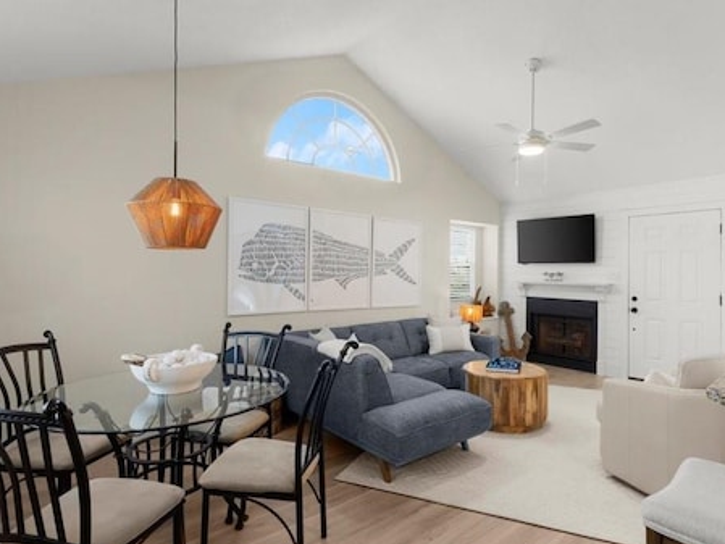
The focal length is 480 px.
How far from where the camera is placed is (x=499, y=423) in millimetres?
3868

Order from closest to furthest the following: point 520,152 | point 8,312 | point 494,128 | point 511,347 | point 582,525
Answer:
point 582,525, point 8,312, point 520,152, point 494,128, point 511,347

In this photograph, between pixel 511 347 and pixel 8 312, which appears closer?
pixel 8 312

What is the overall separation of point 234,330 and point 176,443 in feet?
6.24

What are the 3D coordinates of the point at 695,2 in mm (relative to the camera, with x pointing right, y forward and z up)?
(2350, 3248, 1903)

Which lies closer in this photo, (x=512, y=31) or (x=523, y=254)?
(x=512, y=31)

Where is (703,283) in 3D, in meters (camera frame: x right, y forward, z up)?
(3.82, 5.19, -0.13)

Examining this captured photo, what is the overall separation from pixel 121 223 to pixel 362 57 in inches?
119

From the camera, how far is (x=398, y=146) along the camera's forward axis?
5812 millimetres

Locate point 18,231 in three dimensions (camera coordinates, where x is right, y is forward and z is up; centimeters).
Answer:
(-234, 337, 28)

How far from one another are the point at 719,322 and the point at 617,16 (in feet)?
11.5

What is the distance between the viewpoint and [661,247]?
553 cm

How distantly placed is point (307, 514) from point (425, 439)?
83cm

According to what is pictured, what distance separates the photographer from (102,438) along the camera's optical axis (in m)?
2.55

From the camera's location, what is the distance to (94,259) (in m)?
3.68

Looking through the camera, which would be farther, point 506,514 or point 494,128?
point 494,128

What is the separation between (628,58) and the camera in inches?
155

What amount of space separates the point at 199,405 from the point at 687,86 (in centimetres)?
456

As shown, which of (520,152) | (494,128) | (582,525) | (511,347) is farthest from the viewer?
(511,347)

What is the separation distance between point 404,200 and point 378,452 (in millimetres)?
3529

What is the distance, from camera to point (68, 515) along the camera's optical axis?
175cm

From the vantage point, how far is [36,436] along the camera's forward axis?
8.91ft

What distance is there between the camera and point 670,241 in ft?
17.8
